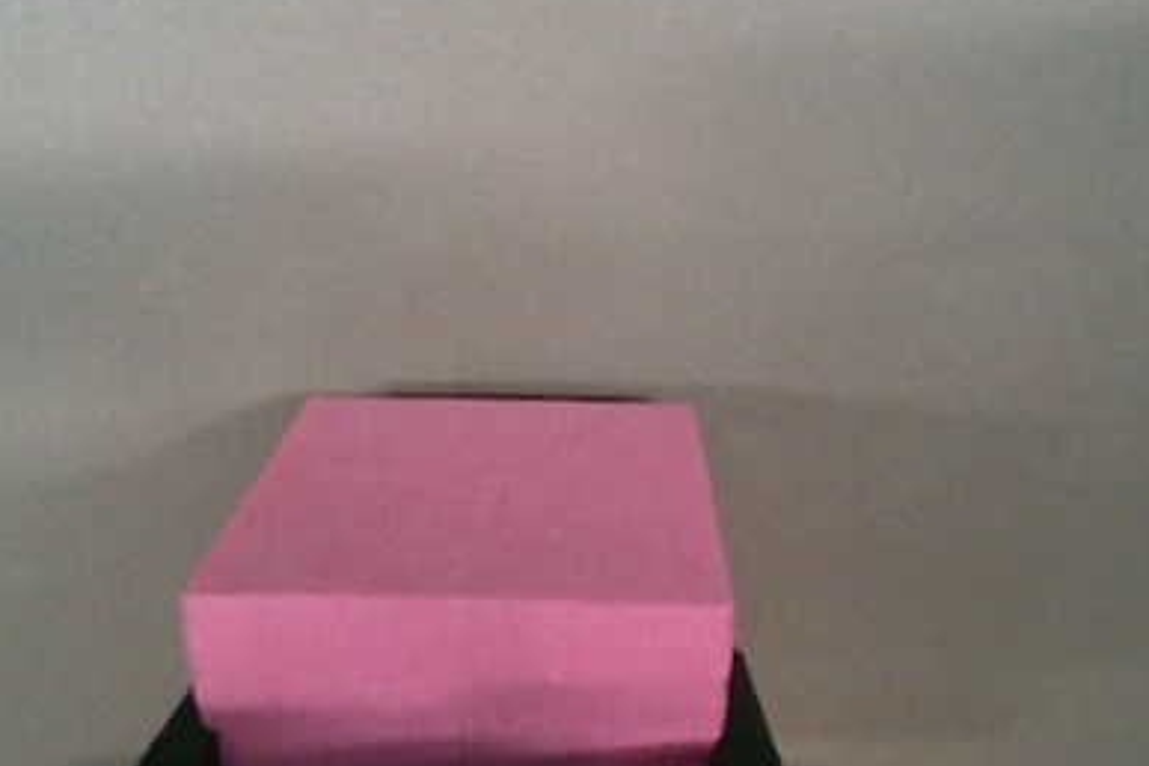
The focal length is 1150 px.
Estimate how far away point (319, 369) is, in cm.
18.9
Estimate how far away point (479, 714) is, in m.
0.13
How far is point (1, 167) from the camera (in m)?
0.18
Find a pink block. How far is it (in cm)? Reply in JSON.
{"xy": [461, 610], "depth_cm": 12.3}
